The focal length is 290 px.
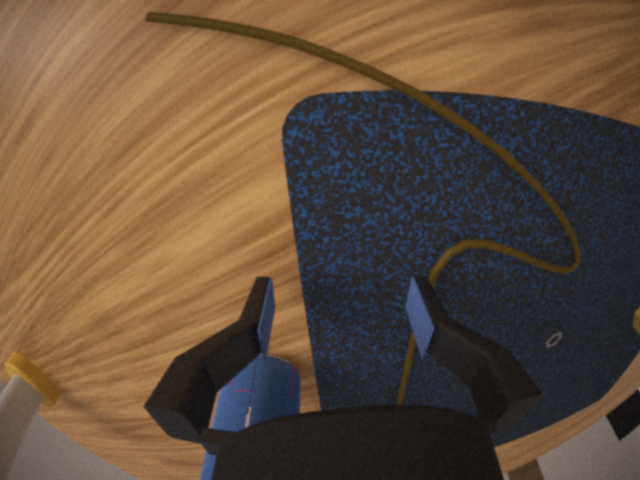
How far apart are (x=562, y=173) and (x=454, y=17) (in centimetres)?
10.0

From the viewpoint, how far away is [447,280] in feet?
0.499

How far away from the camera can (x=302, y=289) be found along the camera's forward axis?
15.2 centimetres

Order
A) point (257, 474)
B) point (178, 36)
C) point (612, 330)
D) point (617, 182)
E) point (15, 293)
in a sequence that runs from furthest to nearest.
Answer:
point (612, 330) → point (15, 293) → point (617, 182) → point (178, 36) → point (257, 474)

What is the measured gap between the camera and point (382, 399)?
209 mm

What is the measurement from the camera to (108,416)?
10.09 inches

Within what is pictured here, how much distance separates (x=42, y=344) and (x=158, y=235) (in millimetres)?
236

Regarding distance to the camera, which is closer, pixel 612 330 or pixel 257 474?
pixel 257 474

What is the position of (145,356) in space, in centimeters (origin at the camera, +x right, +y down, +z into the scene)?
(-13.3, 9.0, 18.6)

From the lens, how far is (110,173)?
0.120 metres

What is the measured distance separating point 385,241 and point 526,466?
239.6 cm

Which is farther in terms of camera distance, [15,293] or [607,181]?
[15,293]

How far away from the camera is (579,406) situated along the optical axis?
29.8 centimetres

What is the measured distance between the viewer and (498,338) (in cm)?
18.0

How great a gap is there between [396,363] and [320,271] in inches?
3.72

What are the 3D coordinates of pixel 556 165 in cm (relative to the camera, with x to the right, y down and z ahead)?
(12.7, -4.0, 11.9)

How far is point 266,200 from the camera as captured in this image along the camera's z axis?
13.0cm
